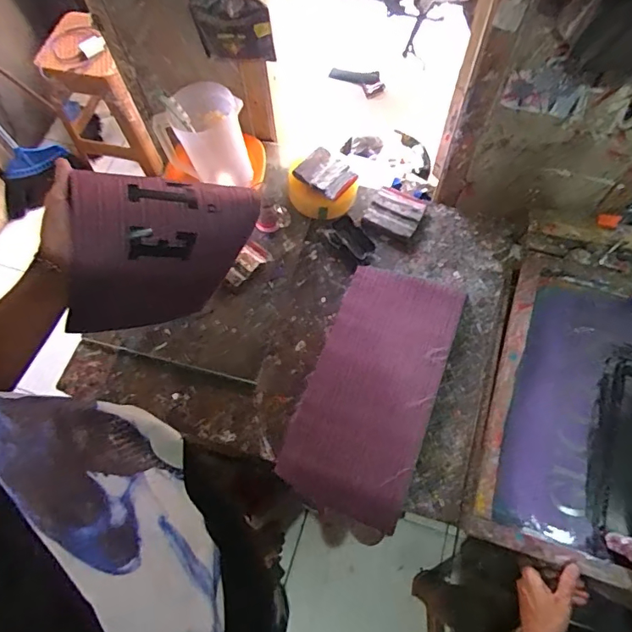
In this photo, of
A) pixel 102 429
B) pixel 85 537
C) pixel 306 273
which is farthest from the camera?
pixel 306 273

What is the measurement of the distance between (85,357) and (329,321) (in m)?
0.52

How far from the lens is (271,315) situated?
39.62 inches

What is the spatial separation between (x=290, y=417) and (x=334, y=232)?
1.392 ft

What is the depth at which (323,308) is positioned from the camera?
1.00 m

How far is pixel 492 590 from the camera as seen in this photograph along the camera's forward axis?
1.27 metres

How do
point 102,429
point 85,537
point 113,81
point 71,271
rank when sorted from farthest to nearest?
point 113,81 > point 71,271 > point 102,429 > point 85,537

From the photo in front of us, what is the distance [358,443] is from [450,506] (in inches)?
7.65

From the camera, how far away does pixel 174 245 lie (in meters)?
0.58

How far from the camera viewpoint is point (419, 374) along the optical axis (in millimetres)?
907

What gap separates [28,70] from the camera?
79.23 inches

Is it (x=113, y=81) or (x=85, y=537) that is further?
(x=113, y=81)

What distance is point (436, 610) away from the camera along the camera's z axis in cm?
131.7

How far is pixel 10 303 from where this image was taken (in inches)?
19.94

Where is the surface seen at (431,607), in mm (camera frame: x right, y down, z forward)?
(323, 816, 1325)

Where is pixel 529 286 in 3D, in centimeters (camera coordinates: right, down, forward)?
(41.9, -5.7, 93.1)

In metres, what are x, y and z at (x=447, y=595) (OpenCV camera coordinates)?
(0.366, 0.776, 1.316)

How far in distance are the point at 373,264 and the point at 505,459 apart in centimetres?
46.4

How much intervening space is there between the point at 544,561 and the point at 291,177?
2.871ft

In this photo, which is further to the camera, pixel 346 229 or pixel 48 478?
pixel 346 229

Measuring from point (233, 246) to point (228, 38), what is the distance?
0.53 metres

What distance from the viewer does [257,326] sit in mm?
997

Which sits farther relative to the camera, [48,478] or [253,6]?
[253,6]
